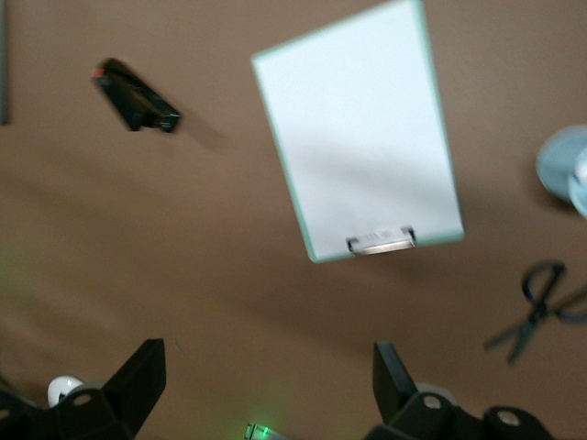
[request] Give the pixel coordinates of the clipboard. Don't guess: give 'absent' if it isn't shown.
[reply] (x=359, y=126)
[request] Along the viewing direction, how far away is the stapler? Don't guess: give 'absent' if it isn't shown.
[reply] 513 millimeters
[request] Find the brown tabletop. Give the pixel, then the depth in millimeters. Don't guess: give 'absent' if it isn't shown.
[reply] (x=229, y=275), 605 millimeters
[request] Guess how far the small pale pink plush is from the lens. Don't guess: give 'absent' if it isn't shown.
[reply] absent
